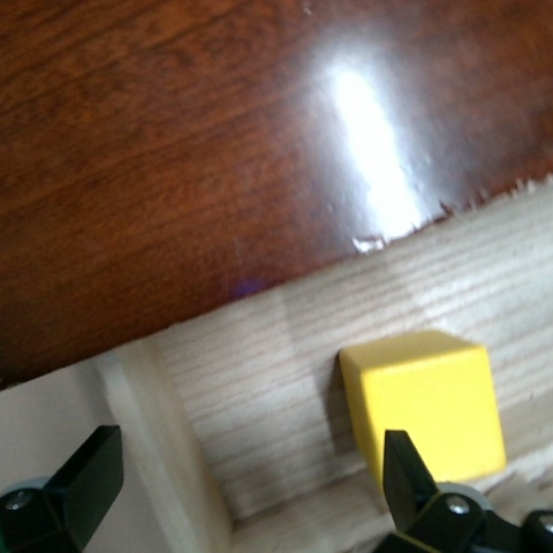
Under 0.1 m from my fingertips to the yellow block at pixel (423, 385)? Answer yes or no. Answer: Yes.
